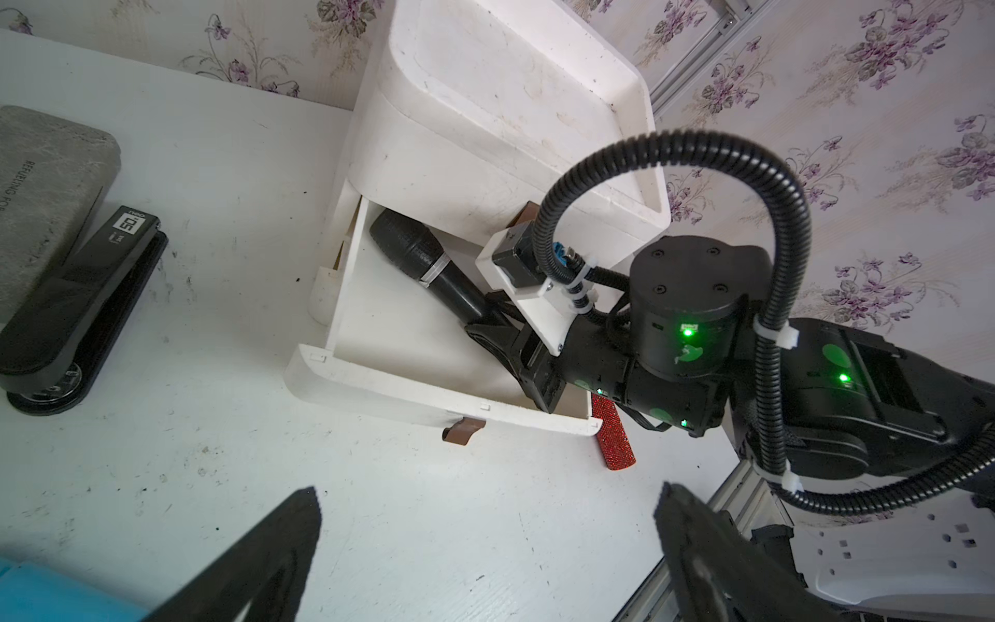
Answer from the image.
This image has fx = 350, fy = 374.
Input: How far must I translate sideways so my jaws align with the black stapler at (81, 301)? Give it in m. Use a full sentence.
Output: I need to move sideways to line up with the black stapler at (81, 301), and the move is 0.273 m to the left.
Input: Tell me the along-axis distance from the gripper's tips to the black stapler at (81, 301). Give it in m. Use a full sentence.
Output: To be level with the black stapler at (81, 301), the gripper must still advance 0.147 m.
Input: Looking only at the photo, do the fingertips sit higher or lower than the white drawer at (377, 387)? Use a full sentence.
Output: In the photo, the fingertips appear lower than the white drawer at (377, 387).
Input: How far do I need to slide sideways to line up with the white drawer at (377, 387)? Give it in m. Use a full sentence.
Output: Seen from the wrist camera, the white drawer at (377, 387) is offset from the fingertips by 0.069 m to the left.
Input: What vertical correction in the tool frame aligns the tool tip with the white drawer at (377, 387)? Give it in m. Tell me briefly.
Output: It's 0.048 m down in the gripper's frame.
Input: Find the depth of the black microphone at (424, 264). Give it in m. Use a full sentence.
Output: The z-distance from the camera to the black microphone at (424, 264) is 0.281 m.
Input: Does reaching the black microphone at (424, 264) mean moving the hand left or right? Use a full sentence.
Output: In this image, the black microphone at (424, 264) sits on the gripper's left.
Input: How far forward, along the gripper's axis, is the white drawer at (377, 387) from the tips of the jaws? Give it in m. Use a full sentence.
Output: Along where the gripper points, the separation between its tips and the white drawer at (377, 387) is 0.105 m.
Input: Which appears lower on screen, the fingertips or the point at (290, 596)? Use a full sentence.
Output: The point at (290, 596) is lower in the frame.
